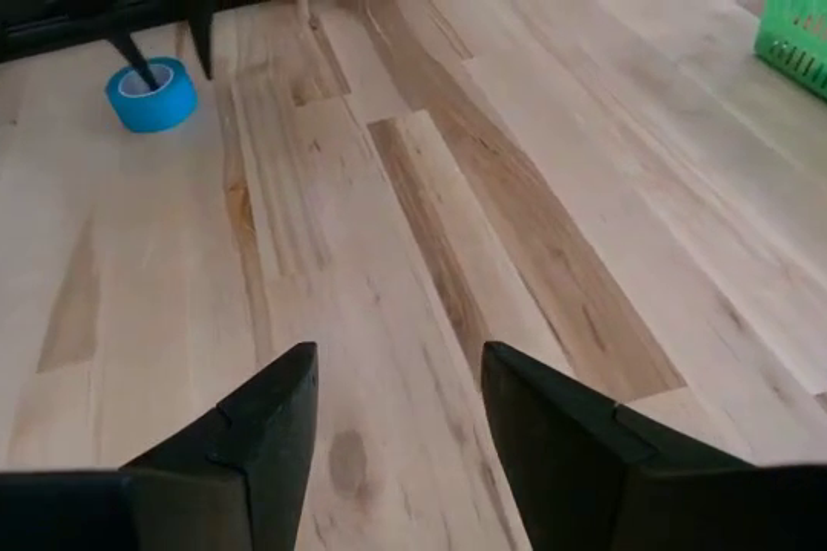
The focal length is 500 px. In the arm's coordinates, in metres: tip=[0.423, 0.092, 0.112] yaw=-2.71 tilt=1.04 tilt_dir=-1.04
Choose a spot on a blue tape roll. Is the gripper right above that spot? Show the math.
Blue tape roll: pixel (152, 112)
Spot straight below the gripper: (434, 499)
Gap right in the image: about -0.178 m
Gap up in the image: about 0.261 m
Image right, in the arm's axes = (cos(yaw), sin(yaw)) = (cos(-2.71), sin(-2.71)) = (-0.908, -0.418)
Image up, in the arm's axes = (-sin(yaw), cos(yaw)) = (0.418, -0.908)
Move = gap right * image right + gap up * image up = -0.178 * (-0.908, -0.418) + 0.261 * (0.418, -0.908) = (0.271, -0.163) m
Goal = tip + move = (0.423, 0.092) + (0.271, -0.163) = (0.694, -0.071) m
Length of the move = sqrt(0.271^2 + (-0.163)^2) = 0.316 m
Lined up (within 0.02 m)? 0.316 >= 0.02, so no
